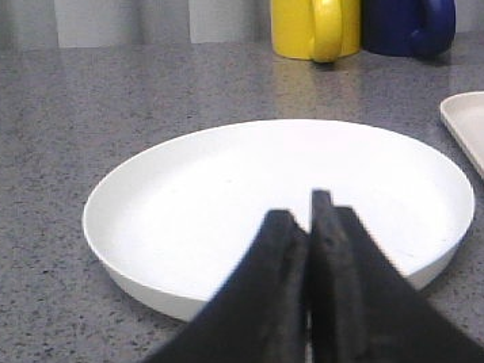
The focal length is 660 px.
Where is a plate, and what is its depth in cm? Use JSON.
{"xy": [171, 221], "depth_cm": 34.1}
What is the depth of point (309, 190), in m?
0.37
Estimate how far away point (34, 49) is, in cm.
70.7
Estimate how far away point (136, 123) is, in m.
0.48
